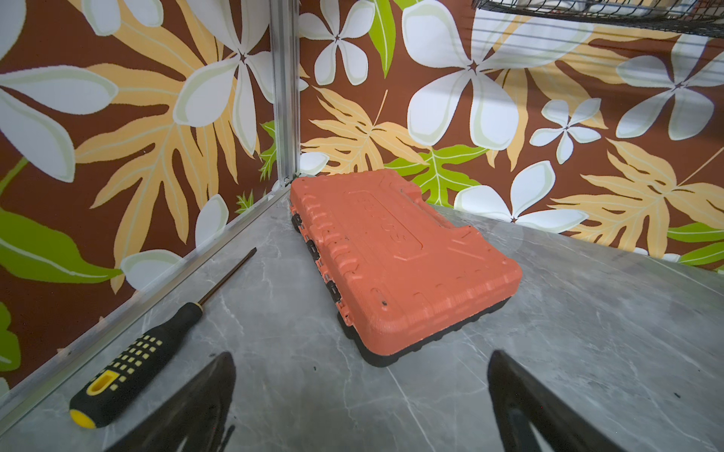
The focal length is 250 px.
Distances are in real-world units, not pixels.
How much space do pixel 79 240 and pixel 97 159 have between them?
72mm

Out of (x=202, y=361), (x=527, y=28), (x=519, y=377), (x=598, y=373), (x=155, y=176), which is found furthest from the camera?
(x=527, y=28)

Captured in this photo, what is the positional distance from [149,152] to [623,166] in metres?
0.672

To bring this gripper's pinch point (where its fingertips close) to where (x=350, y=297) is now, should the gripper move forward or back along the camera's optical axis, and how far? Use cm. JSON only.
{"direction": "forward", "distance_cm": 12.6}

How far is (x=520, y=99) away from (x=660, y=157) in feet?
0.747

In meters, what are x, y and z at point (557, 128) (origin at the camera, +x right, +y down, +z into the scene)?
(0.321, -0.145, 0.413)

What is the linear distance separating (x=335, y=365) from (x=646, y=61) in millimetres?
541

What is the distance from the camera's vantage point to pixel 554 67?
378mm

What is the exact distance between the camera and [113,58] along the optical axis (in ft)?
0.746

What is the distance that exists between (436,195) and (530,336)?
0.996 ft

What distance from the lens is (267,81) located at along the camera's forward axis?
1.478ft

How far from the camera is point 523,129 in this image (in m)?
0.426

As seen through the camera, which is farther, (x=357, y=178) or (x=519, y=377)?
(x=357, y=178)

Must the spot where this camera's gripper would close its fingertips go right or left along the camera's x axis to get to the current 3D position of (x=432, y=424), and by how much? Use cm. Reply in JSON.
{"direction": "right", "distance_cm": 5.5}

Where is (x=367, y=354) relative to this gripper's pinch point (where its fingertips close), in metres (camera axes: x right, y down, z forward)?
(0.006, 0.053, 0.120)

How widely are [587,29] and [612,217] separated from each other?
11.65 inches

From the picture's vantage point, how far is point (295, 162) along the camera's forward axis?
549mm

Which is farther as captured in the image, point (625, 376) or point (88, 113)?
point (625, 376)

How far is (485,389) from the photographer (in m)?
0.221

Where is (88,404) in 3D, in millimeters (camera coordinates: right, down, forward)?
(-172, 107, 161)

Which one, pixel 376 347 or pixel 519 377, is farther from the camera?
pixel 376 347

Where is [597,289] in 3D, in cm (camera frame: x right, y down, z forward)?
(32.1, 8.4, 34.3)

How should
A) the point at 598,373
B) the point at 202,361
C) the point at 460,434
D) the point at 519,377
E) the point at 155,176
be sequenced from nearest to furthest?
the point at 519,377 < the point at 460,434 < the point at 202,361 < the point at 598,373 < the point at 155,176

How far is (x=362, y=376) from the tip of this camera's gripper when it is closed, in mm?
142

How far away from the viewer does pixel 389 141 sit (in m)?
0.496

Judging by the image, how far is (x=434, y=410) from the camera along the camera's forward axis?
20.3cm

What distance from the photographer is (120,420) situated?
0.175 m
